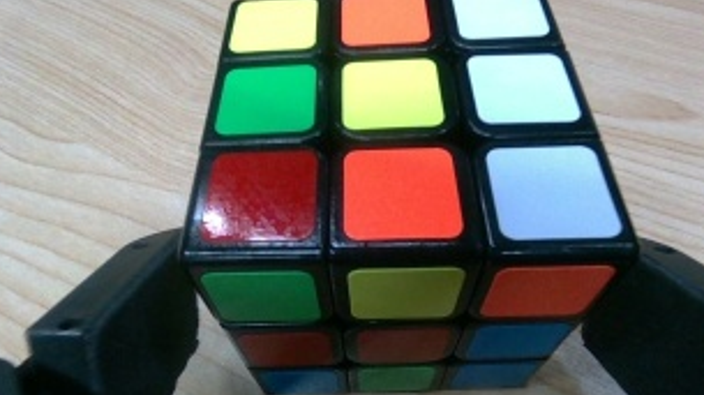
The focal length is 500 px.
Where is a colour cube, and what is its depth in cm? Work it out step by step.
Location: (405, 176)
Edges: (192, 201), (614, 181)
Size in the image = √((614 - 192)² + (201 - 181)²) = 422 px
Actual size ≈ 5.2 cm
Distance = focal length · actual size / size in the image = 500 · 5.2 / 422 = 6.2 cm
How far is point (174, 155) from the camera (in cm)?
14.6
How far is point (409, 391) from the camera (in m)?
0.105
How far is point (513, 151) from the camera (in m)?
0.064
